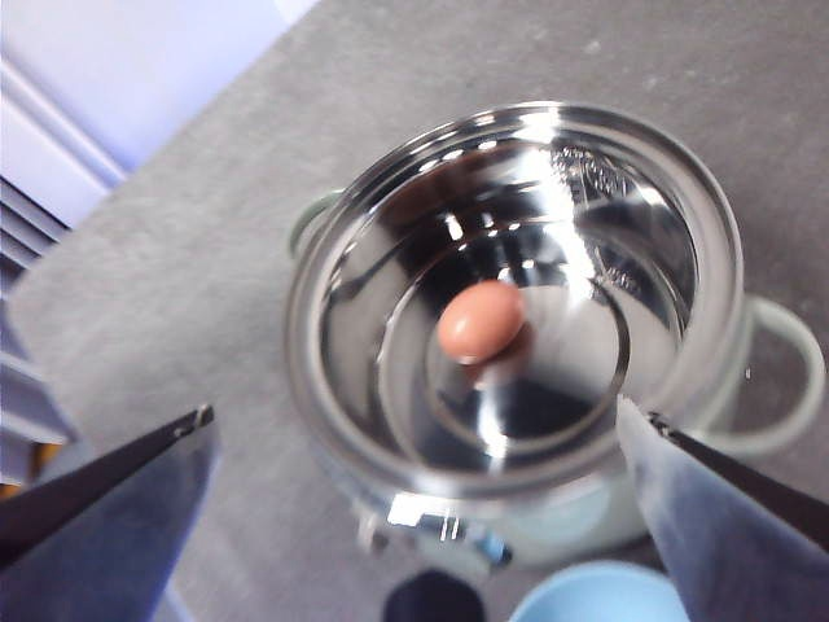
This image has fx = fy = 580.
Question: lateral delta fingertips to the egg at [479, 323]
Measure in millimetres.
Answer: Roughly 33 mm to the right.

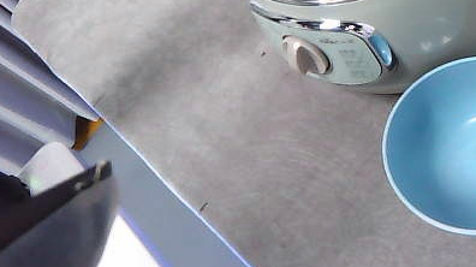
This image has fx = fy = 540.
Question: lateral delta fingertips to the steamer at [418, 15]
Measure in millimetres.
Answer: Roughly 71 mm to the right.

